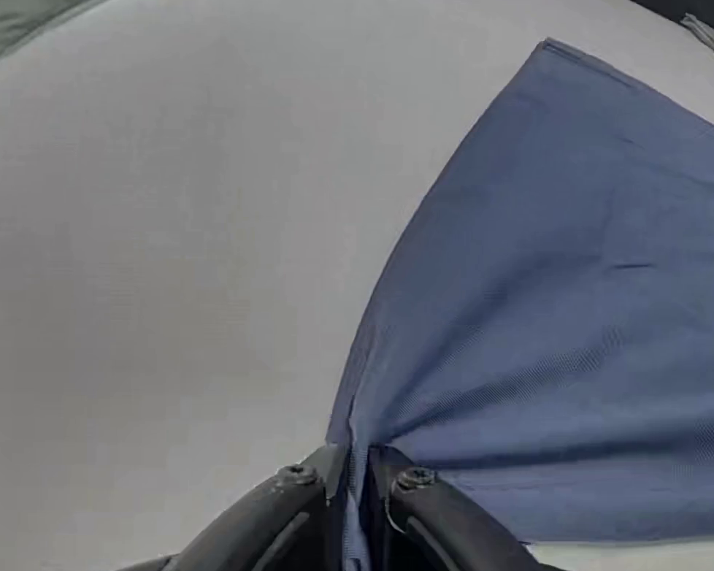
Input: What is the distance between the camera and point 193,318?
A) 25.7 centimeters B) 15.1 centimeters
Output: B)
Input: How much farther than point 523,142 is point 167,38 from the camera?
A) 4.3 centimeters B) 16.9 centimeters C) 8.5 centimeters
Output: A)
Input: Is the separation between point 320,90 and the camera under 33 centimeters?
A) Yes B) No
Output: A)
Input: Guess how far point 125,66 is from the lens.
A) 25.9 centimeters B) 120.6 centimeters C) 55.9 centimeters
Output: A)
Input: Tell me the distance from the viewpoint to point 478,547.
A) 14.5 centimeters B) 6.7 centimeters C) 69.2 centimeters D) 31.7 centimeters
Output: B)
